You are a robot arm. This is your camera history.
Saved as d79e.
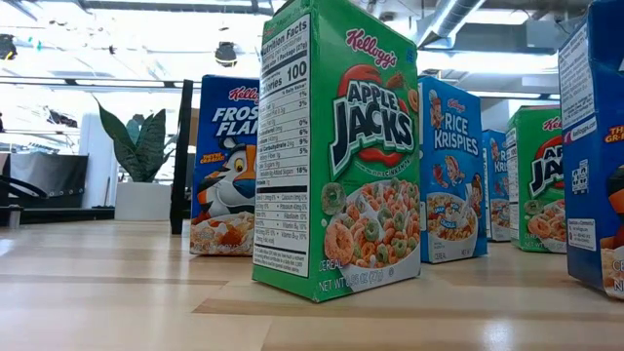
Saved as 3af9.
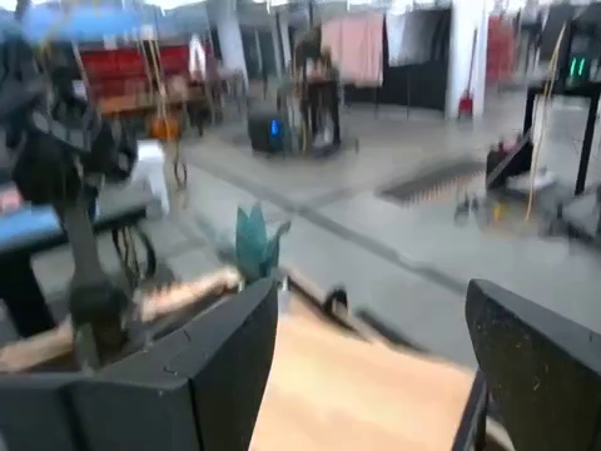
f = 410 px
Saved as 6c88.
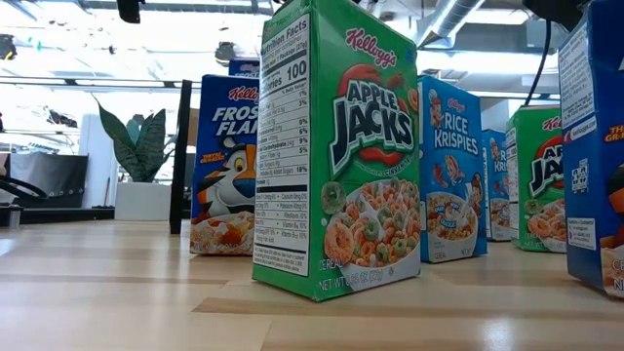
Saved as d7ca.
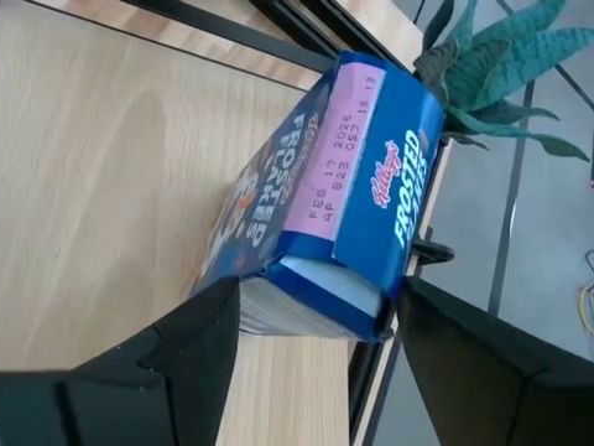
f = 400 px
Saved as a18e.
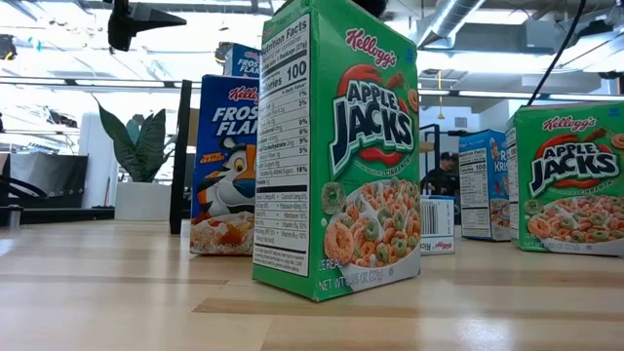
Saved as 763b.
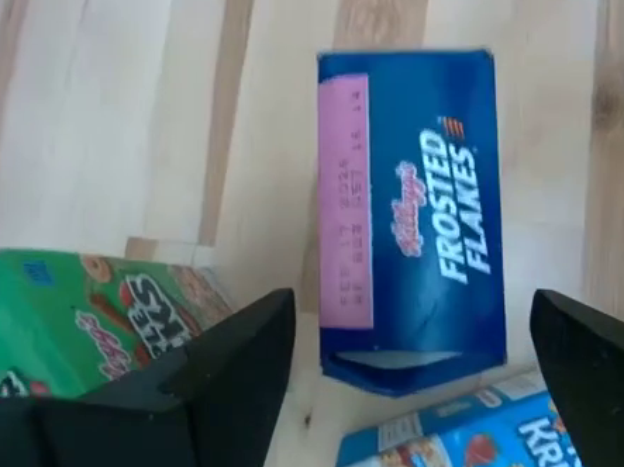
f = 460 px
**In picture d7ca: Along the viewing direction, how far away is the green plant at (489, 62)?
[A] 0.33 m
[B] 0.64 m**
A

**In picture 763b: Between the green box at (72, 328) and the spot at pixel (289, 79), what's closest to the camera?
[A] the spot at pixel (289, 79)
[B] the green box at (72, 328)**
B

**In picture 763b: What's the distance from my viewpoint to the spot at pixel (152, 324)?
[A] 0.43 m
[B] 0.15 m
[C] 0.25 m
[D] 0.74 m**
B

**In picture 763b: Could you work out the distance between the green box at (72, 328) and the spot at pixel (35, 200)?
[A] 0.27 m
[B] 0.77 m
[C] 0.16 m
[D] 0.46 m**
C

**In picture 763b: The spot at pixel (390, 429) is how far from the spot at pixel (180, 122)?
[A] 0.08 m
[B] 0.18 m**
B

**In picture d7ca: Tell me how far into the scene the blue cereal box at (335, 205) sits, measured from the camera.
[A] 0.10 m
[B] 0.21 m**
A

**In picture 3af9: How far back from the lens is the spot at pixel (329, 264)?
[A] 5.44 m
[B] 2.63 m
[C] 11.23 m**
B

